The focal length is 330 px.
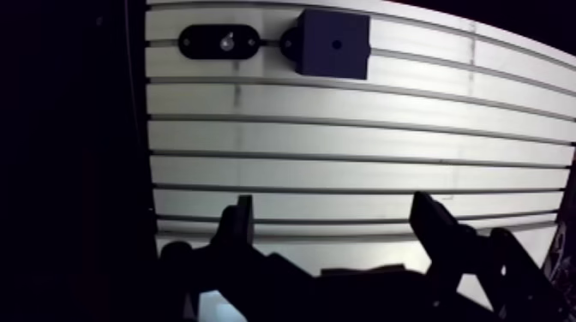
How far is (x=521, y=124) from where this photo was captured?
1.471ft

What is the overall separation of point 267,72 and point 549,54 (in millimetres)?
504

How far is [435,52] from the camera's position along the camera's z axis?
1.344 ft

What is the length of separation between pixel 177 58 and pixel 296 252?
0.325 metres

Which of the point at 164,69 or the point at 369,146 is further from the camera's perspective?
the point at 369,146

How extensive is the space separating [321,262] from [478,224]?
29.8 centimetres

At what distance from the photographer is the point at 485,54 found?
1.346ft

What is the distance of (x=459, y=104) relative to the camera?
43.5cm

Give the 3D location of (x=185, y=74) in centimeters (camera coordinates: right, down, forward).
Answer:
(-11.7, -11.7, 40.8)

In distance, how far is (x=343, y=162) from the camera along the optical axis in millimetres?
455

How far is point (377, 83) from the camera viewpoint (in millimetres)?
422

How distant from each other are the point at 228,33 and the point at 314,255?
34.2 cm

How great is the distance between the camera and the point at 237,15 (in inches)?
15.29

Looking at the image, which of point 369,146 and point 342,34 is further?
point 369,146

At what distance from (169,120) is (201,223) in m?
0.158

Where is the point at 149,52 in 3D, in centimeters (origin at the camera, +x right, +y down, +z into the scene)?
(-16.7, -14.8, 39.5)

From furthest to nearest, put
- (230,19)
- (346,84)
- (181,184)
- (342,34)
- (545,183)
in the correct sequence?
(545,183) > (181,184) > (346,84) > (230,19) > (342,34)

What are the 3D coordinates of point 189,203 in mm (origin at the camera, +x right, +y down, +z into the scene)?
(-125, 56, 463)

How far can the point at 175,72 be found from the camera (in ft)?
1.333

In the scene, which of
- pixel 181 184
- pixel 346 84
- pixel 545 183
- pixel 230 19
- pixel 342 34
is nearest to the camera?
pixel 342 34

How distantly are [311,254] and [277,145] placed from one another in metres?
0.179

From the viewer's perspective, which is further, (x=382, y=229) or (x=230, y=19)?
(x=382, y=229)

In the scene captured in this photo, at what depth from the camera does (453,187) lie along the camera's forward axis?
47.7 centimetres
